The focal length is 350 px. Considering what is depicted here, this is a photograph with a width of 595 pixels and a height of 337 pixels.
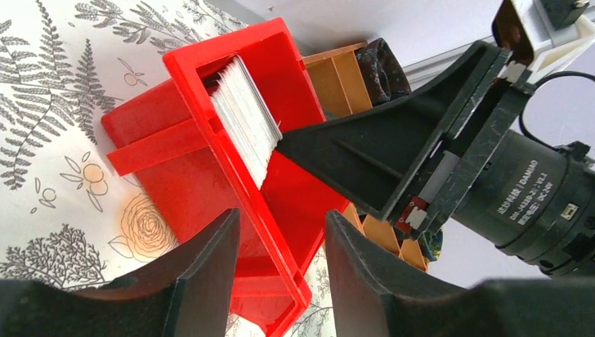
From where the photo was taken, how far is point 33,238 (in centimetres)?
15.1

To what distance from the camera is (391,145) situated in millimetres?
187

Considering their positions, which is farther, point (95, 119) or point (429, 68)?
point (429, 68)

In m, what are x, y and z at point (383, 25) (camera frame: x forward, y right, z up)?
(0.481, 0.117, 0.194)

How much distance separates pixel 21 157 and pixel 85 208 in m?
0.037

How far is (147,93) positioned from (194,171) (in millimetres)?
44

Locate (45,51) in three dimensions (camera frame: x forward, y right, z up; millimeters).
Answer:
(174, -128, 59)

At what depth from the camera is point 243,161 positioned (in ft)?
0.571

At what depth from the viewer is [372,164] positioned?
18.8 centimetres

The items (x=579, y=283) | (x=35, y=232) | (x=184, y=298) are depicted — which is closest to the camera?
(x=579, y=283)

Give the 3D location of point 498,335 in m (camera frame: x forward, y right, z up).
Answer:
(0.035, 0.020, -0.016)

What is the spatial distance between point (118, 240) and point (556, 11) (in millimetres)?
255

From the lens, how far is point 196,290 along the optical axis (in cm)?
7.6

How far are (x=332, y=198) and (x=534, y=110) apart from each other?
0.489 metres

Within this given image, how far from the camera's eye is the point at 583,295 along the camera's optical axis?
0.033 metres

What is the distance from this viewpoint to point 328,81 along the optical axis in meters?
0.395

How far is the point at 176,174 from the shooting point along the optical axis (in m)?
0.186

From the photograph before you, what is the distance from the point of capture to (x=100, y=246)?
0.176 meters

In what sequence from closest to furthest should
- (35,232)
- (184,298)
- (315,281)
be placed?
(184,298), (35,232), (315,281)

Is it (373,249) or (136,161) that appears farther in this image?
(136,161)

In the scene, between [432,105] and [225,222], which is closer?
[225,222]

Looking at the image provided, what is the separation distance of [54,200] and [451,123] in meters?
0.192

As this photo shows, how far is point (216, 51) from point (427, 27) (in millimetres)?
439
